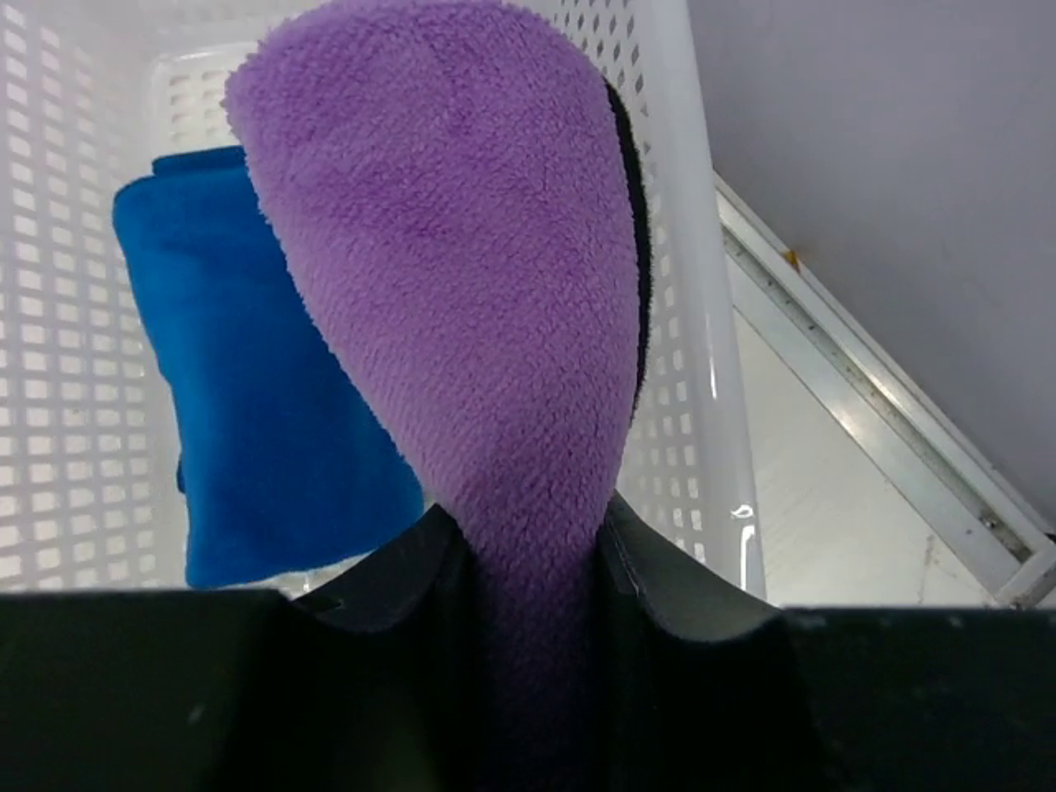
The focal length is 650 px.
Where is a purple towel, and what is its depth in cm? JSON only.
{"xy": [431, 144], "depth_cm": 9.8}
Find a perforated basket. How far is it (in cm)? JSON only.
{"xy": [111, 81], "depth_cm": 27.8}
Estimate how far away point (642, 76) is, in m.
0.22
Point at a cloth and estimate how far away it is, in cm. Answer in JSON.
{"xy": [294, 479], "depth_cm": 22.5}
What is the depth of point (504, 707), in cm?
9.7
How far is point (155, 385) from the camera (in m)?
0.28
